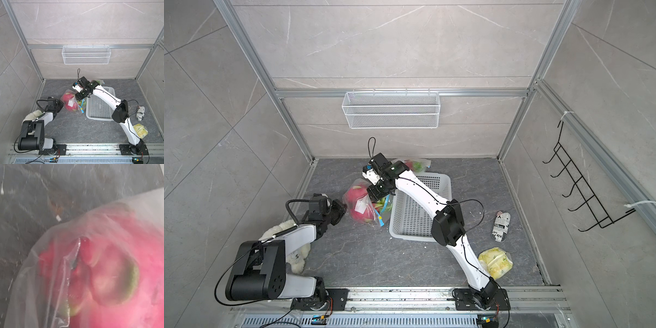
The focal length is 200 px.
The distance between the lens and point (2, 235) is 14.0 centimetres.
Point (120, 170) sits 28.6 centimetres from the camera.
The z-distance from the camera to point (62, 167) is 19.4 centimetres.
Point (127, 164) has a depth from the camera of 30.3 centimetres.
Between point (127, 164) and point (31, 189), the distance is 18.6 centimetres.
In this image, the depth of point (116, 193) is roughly 27.3 centimetres.
